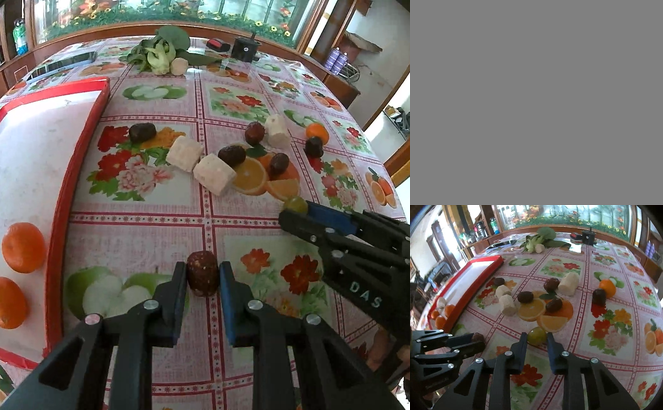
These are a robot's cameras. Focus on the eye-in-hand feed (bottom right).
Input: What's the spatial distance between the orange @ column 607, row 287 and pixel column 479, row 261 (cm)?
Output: Going straight from the orange @ column 607, row 287 to pixel column 479, row 261 covers 41.0 cm.
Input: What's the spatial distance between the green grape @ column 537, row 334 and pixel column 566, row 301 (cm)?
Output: Going straight from the green grape @ column 537, row 334 to pixel column 566, row 301 covers 7.8 cm.
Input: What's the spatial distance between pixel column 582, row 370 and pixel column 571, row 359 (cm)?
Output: Going straight from pixel column 582, row 370 to pixel column 571, row 359 covers 1.5 cm.
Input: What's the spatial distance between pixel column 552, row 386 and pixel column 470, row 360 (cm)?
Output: Going straight from pixel column 552, row 386 to pixel column 470, row 360 covers 13.2 cm.
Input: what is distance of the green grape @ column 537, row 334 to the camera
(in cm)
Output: In camera coordinates, the green grape @ column 537, row 334 has a depth of 11.3 cm.
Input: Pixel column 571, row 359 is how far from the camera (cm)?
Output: Pixel column 571, row 359 sits 6.9 cm from the camera.
